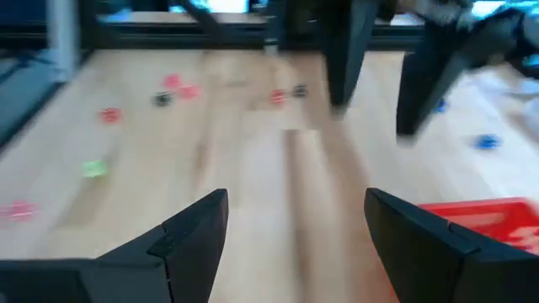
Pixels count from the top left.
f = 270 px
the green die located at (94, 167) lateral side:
left
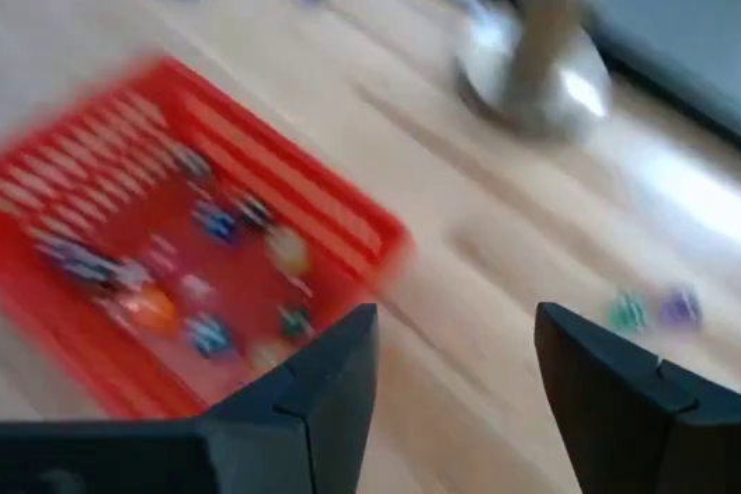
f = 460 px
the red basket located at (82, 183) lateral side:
left
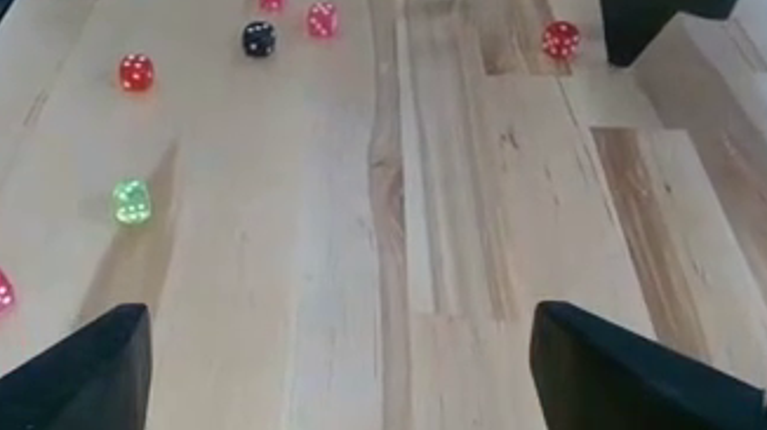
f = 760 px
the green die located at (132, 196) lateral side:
left
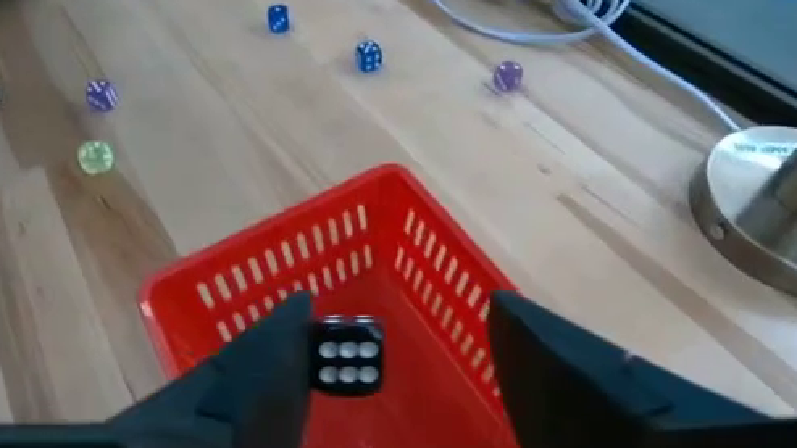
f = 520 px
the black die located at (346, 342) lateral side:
left
